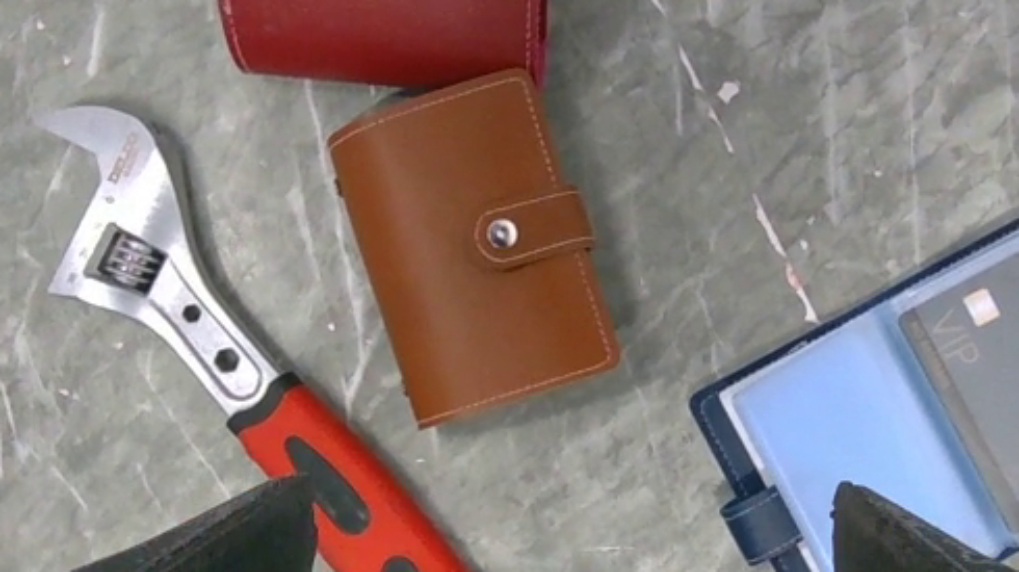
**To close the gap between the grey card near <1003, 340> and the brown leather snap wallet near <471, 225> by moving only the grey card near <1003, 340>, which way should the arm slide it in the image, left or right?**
left

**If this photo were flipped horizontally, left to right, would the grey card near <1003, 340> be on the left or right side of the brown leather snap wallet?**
left

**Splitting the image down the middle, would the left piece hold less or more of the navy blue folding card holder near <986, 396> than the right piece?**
less

